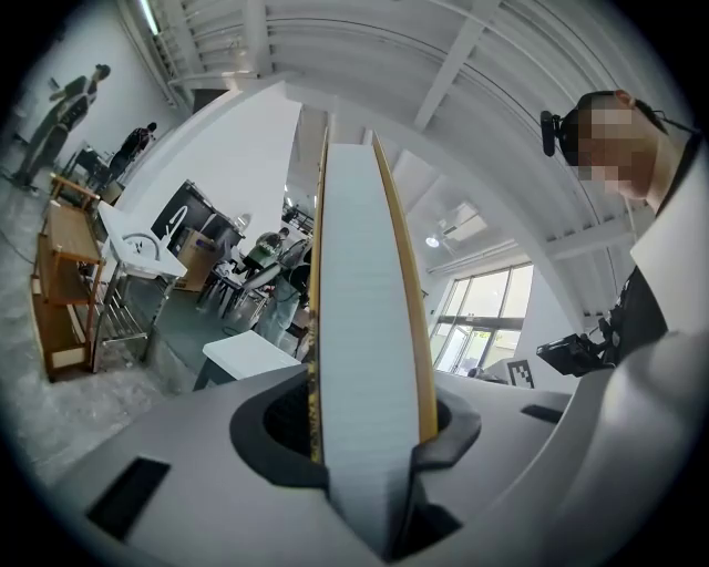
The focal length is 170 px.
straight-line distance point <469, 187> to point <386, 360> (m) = 1.97
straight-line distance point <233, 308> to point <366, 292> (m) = 2.88
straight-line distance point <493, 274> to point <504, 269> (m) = 0.45
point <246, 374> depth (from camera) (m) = 0.51
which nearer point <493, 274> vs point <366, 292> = point <366, 292>
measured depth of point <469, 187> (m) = 1.35
